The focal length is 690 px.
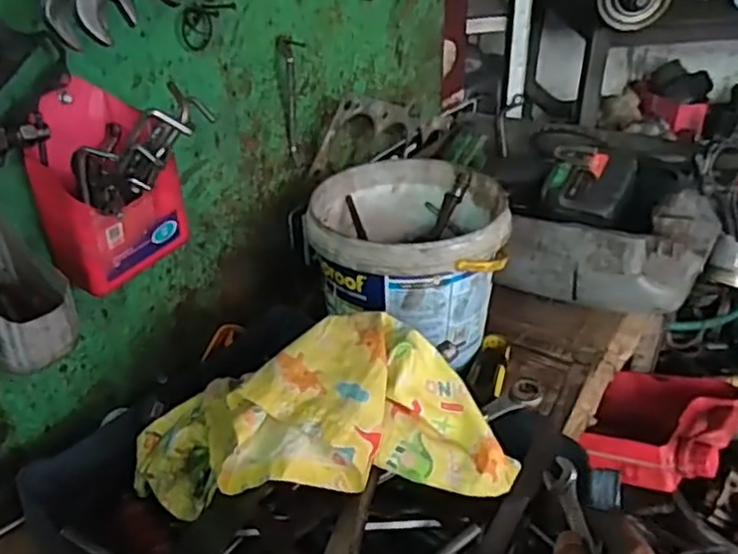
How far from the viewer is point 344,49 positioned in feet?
2.760

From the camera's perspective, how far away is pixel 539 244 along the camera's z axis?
831 mm

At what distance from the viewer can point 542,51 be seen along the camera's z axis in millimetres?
1683

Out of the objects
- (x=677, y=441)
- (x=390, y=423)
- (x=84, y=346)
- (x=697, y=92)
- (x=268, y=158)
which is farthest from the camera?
(x=697, y=92)

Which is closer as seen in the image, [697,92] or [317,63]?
[317,63]

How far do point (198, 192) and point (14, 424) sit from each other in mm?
282

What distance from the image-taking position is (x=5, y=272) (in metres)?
0.532

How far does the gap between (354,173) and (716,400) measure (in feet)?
2.180

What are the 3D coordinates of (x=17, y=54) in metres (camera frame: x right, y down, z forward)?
(-0.254, -0.161, 0.490)

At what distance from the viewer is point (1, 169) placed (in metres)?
0.499

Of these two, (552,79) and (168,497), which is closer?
(168,497)

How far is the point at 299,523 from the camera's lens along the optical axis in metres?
0.539

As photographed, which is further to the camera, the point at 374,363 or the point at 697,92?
the point at 697,92

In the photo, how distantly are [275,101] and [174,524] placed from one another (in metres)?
0.448

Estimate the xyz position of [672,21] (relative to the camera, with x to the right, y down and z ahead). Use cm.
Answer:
(53.7, -45.3, 130.6)

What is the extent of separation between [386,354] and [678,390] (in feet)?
2.396

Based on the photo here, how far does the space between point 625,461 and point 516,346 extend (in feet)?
1.121

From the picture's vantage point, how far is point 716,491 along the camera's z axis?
1.194 meters

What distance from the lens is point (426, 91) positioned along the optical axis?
1.031 metres

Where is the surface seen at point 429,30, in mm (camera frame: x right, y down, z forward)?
(82, -343, 994)

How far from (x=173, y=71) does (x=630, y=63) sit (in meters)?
1.477

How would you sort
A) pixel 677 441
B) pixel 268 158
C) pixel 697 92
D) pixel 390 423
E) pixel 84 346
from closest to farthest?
pixel 390 423 < pixel 84 346 < pixel 268 158 < pixel 677 441 < pixel 697 92

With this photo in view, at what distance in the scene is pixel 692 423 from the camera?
1.051 metres
